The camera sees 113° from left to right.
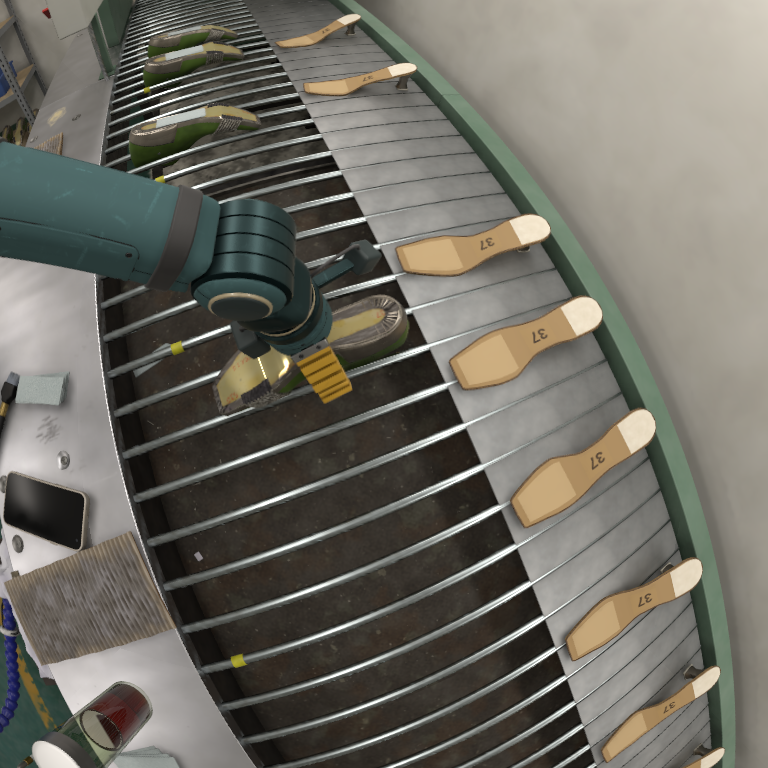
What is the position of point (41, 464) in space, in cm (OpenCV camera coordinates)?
(-46.2, 10.9, 37.7)

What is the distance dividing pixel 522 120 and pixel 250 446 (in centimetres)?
95.5

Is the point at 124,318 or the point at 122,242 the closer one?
the point at 122,242

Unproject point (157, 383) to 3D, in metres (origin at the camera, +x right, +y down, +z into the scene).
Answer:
(-0.362, -0.001, 0.554)

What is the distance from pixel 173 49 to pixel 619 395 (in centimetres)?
134.0

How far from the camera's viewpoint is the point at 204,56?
0.63 metres

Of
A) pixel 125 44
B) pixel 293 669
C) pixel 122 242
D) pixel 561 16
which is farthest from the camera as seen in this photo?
pixel 125 44

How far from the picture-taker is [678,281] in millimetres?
583

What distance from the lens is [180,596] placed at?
42.1 cm

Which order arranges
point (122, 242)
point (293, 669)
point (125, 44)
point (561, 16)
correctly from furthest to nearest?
point (125, 44), point (561, 16), point (293, 669), point (122, 242)

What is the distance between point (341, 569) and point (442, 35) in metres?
1.40

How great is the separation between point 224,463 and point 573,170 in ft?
2.92

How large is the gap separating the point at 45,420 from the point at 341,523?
434 mm

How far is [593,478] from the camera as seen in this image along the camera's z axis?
18.74 inches

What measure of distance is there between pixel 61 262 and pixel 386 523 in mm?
506

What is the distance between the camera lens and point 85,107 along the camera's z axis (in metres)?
0.58

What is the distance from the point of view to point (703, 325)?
559 millimetres

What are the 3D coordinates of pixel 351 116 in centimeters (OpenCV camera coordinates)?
(-6.5, -53.3, 65.1)

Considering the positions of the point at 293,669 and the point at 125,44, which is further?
the point at 125,44

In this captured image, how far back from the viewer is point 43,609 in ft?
1.02

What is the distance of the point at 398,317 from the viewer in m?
0.45

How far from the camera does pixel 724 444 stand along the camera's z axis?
1.864 feet
